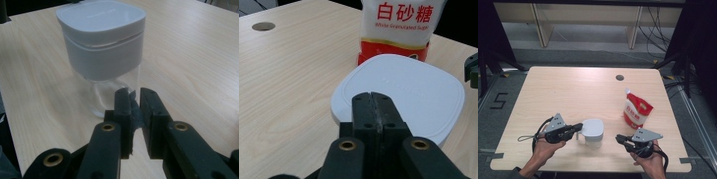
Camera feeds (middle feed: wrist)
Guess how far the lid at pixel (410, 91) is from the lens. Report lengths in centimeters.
Close to 13.5cm.
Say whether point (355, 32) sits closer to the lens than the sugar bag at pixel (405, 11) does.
No
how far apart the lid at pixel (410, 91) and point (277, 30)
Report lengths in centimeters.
roughly 40.9cm
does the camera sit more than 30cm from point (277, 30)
Yes
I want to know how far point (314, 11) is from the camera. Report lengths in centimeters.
It's roughly 58.5cm from the lens.
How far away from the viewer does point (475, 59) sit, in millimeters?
Somewhere near 215mm.
